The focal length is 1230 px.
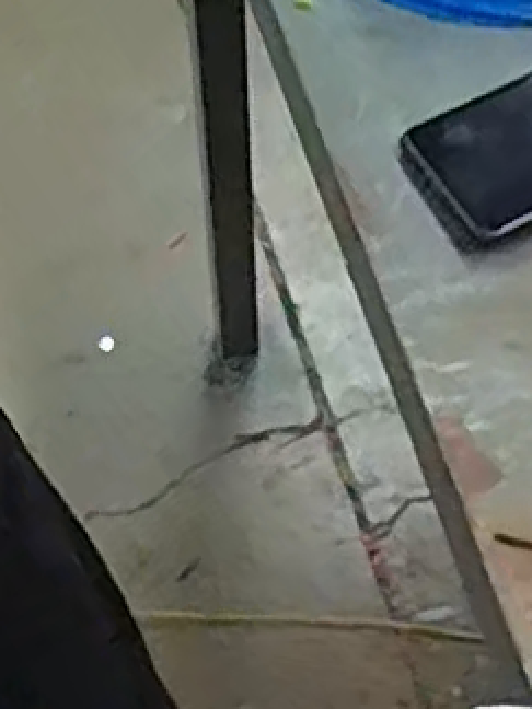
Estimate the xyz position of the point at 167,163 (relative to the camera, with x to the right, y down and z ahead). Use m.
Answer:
(-0.139, -0.270, 1.726)

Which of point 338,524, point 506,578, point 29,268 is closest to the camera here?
point 506,578

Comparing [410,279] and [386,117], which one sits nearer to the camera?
[410,279]

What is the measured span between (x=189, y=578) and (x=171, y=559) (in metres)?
0.03

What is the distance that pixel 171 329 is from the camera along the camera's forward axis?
126.1cm

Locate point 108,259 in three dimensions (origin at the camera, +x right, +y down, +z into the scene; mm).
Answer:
(-215, -130, 1671)

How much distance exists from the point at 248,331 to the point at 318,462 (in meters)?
0.17

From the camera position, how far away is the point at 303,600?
1.13 metres

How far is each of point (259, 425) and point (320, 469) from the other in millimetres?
74

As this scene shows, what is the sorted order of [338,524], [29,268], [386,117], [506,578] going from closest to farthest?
[506,578], [386,117], [338,524], [29,268]

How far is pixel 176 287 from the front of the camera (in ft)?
4.25

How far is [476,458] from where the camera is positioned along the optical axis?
1.510 feet

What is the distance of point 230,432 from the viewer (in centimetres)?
120.3

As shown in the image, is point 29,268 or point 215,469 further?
point 29,268

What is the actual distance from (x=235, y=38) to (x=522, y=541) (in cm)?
68.2

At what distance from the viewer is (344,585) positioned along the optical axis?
3.726 ft

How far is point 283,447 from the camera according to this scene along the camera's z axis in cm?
119.7

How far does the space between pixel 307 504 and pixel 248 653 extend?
0.550 feet

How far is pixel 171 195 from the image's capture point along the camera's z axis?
1728mm

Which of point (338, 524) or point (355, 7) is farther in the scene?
point (338, 524)

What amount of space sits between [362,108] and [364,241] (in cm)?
8.2

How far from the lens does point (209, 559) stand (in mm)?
1134

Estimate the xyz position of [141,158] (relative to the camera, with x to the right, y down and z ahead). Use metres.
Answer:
(-0.176, -0.275, 1.724)
